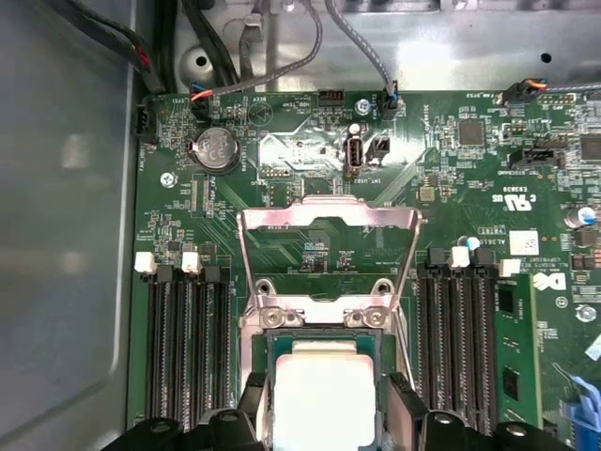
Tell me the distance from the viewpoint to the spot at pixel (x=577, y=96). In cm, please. Approx. 18.0 centimeters
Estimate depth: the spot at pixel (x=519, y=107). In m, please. Approx. 0.180 meters
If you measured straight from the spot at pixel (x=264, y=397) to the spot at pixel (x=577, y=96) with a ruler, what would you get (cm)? Approx. 20.1 centimeters
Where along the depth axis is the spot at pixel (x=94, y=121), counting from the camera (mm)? Approx. 151 millimeters
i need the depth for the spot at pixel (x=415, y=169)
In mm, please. Approx. 178 millimeters
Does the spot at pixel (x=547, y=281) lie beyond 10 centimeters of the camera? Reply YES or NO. YES
